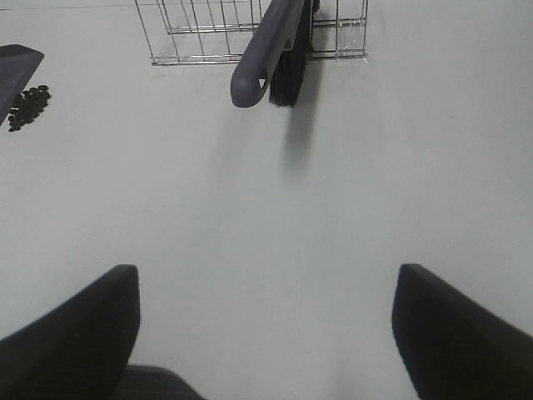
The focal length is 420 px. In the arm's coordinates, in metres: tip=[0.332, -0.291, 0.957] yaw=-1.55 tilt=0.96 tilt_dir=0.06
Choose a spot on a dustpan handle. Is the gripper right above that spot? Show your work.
Dustpan handle: pixel (275, 35)
Where the gripper would land: below the image
Offset right in the image ≈ 0.007 m
Offset up in the image ≈ 0.271 m
Image right, in the arm's axes = (cos(yaw), sin(yaw)) = (cos(-1.55), sin(-1.55)) = (0.021, -1.000)
Image up, in the arm's axes = (-sin(yaw), cos(yaw)) = (1.000, 0.021)
Move = offset right * image right + offset up * image up = 0.007 * (0.021, -1.000) + 0.271 * (1.000, 0.021) = (0.271, -0.001) m
New position = tip + move = (0.332, -0.291) + (0.271, -0.001) = (0.603, -0.292) m
Length of the move = sqrt(0.271^2 + (-0.001)^2) = 0.271 m
Lined up (within 0.02 m)? 0.271 >= 0.02, so no
